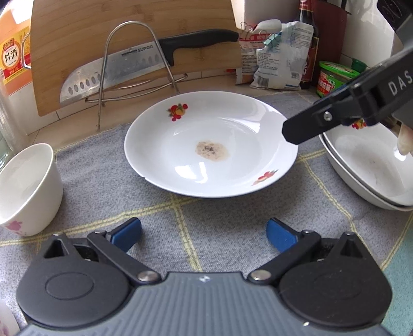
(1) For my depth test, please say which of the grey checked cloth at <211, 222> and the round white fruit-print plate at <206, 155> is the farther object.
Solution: That's the round white fruit-print plate.
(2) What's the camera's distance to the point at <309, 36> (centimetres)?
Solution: Looks like 26.1 cm.
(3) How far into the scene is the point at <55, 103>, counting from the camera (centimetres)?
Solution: I'd estimate 21.2 cm.
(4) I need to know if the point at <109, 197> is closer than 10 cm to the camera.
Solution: No
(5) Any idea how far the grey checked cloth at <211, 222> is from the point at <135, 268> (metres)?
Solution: Straight line: 0.096 m.
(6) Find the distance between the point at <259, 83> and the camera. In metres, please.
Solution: The camera is 0.338 m from the point at <259, 83>.
